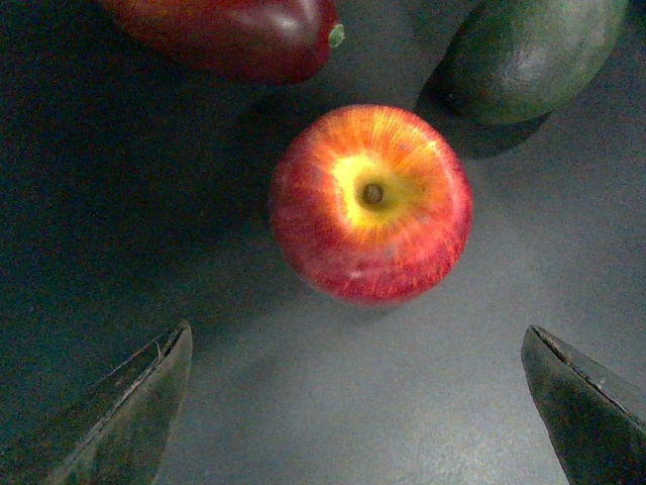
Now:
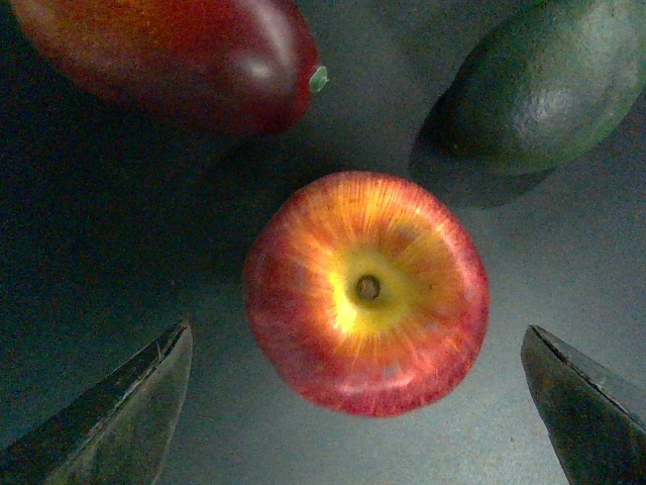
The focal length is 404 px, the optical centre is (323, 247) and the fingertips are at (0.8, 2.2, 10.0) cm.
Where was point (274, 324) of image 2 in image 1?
[295, 217]
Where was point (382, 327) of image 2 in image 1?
[384, 221]
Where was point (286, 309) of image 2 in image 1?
[306, 204]
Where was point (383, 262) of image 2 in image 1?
[385, 170]
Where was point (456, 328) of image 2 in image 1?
[444, 222]
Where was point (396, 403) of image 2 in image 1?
[393, 282]
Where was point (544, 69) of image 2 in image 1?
[524, 25]
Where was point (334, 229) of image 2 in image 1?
[347, 142]
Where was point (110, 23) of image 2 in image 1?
out of view
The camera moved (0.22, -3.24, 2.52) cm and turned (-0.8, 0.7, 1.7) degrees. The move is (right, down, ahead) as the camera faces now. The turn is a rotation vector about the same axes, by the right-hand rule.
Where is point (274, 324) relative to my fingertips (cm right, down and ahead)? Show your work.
In image 1: (295, 217)
Lens distortion: small
Without the rotation = (295, 217) rotated by (0.8, -0.7, -1.7) degrees = (289, 212)
Disparity in y = 212 - 324 = -112 px
Pixels from centre = 212 - 247 = -35 px
Depth = (focal length * move down - pixels from centre * move ahead) / disparity = (404 * (-3.24) - (-35) * 2.52) / (-112) = (-1308.96 - (-88.2)) / (-112) = -1220.76 / (-112) = 10.9 cm
Right of the camera = (x - centre x) * depth / focal length = (274 - 323) * 10.9 / 404 = -1.3 cm
Down from the camera = (y - centre y) * depth / focal length = (324 - 247) * 10.9 / 404 = 2.1 cm
Offset = (right, down, depth) - fingertips = (-1.3, 2.1, 10.9) - (0.8, 2.2, 10.0) = (-2.1, -0.1, 0.9) cm
Is that point where the fingertips would close? maybe
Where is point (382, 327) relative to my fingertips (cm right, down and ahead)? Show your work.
In image 1: (384, 221)
Lens distortion: small
Without the rotation = (384, 221) rotated by (0.8, -0.7, -1.7) degrees = (378, 214)
Disparity in y = 214 - 327 = -113 px
Pixels from centre = 214 - 247 = -33 px
Depth = (focal length * move down - pixels from centre * move ahead) / disparity = (404 * (-3.24) - (-33) * 2.52) / (-113) = (-1308.96 - (-83.16)) / (-113) = -1225.8 / (-113) = 10.8 cm
Right of the camera = (x - centre x) * depth / focal length = (382 - 323) * 10.8 / 404 = 1.6 cm
Down from the camera = (y - centre y) * depth / focal length = (327 - 247) * 10.8 / 404 = 2.1 cm
Offset = (right, down, depth) - fingertips = (1.6, 2.1, 10.8) - (0.8, 2.2, 10.0) = (0.8, -0.1, 0.8) cm
Is that point where the fingertips would close? maybe
